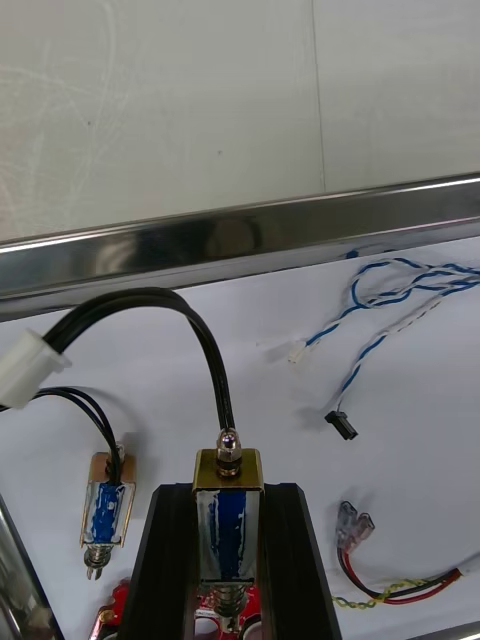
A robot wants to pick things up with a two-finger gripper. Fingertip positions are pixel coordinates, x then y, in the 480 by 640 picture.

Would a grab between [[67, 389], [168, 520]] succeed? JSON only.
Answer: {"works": false, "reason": "slips"}

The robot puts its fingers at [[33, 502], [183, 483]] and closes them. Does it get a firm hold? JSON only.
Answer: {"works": true}

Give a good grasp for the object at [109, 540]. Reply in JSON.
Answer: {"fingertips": [[52, 469], [166, 456]]}

